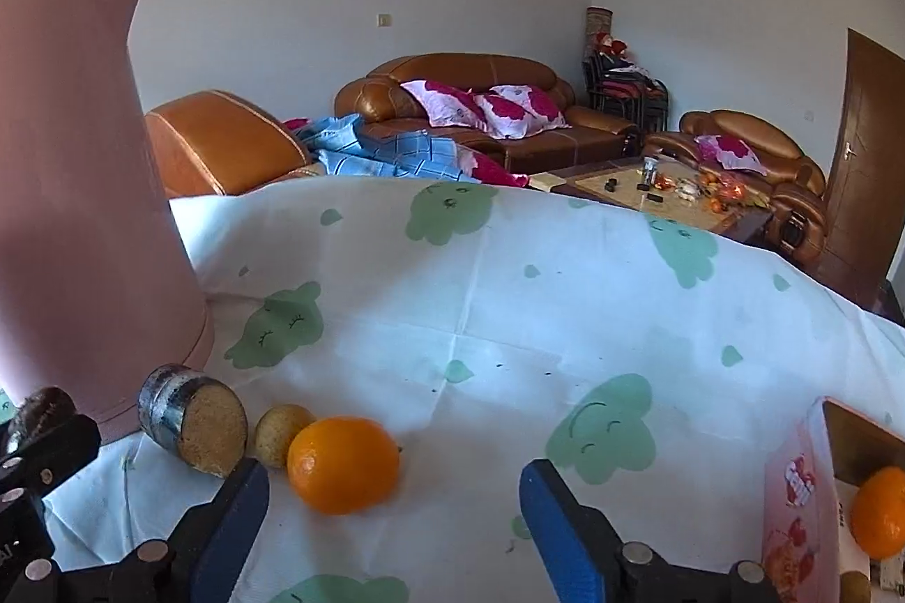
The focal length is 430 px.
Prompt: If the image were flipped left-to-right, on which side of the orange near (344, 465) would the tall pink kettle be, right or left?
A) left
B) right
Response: B

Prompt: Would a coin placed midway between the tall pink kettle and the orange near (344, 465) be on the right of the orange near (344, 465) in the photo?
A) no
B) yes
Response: A

